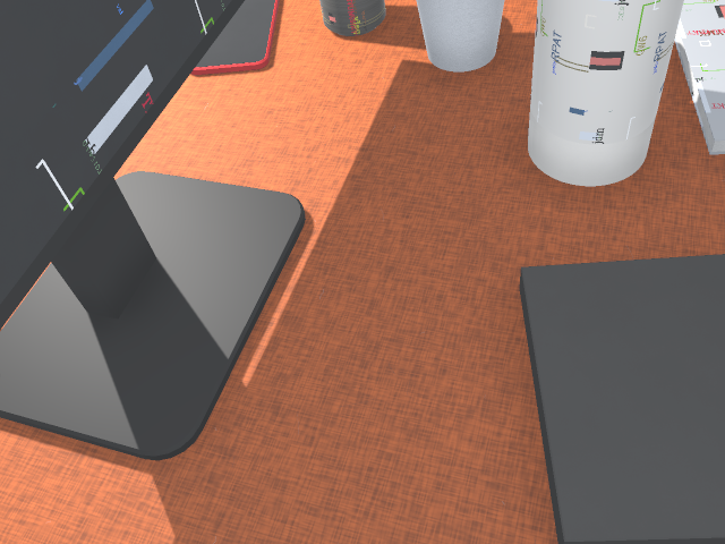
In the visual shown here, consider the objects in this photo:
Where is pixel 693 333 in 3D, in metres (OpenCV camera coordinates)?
(0.189, 0.035, 0.409)

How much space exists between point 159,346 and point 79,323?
0.064 meters

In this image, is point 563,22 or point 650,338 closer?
point 650,338

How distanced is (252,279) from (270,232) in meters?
0.043

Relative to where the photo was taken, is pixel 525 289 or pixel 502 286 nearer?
pixel 525 289

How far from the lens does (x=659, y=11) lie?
419 millimetres

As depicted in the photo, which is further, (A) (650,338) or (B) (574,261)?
(B) (574,261)

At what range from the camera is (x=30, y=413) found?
44.8 cm

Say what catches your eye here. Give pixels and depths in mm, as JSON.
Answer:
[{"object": "monitor", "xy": [36, 180], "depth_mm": 381}]

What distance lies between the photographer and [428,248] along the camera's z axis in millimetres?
505

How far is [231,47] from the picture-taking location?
2.231ft

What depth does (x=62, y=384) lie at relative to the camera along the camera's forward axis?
45.9 centimetres

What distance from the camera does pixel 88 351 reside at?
0.473 meters

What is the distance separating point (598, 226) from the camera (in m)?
0.499

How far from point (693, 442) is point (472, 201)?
0.754 ft

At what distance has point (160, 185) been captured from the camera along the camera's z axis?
56.7 cm

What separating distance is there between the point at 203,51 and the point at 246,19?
0.216 m

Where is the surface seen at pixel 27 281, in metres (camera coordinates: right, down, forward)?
(-0.180, 0.005, 0.389)
